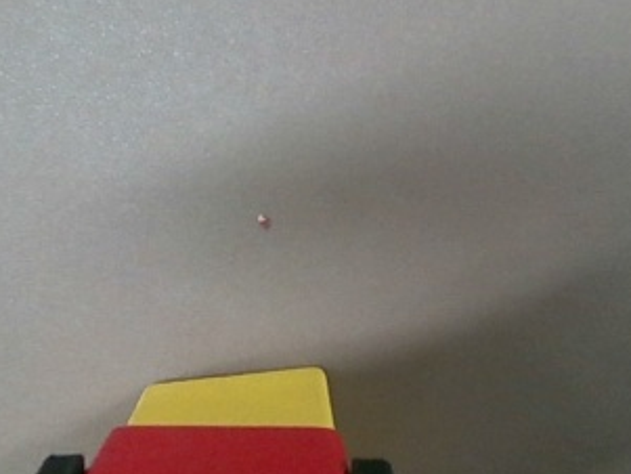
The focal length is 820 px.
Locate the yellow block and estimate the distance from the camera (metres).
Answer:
(233, 399), 0.204 metres

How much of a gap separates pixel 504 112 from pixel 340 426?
95 mm

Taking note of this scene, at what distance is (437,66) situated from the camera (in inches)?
8.27

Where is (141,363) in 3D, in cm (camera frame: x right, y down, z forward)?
(-4.8, 3.4, 22.1)

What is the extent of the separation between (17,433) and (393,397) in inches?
4.10

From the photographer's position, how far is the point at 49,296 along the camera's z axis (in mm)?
217

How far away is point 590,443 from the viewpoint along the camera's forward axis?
230 millimetres

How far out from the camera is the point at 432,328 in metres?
0.222

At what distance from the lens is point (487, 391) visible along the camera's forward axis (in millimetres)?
226

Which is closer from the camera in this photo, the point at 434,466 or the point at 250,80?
the point at 250,80

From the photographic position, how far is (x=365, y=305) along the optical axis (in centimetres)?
22.1

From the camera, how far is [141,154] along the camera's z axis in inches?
8.32

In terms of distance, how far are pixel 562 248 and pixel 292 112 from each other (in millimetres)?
80

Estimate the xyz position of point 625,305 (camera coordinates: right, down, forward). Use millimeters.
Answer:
(83, 18, 223)

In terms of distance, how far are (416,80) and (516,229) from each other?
0.048 m

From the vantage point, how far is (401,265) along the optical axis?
0.219 m
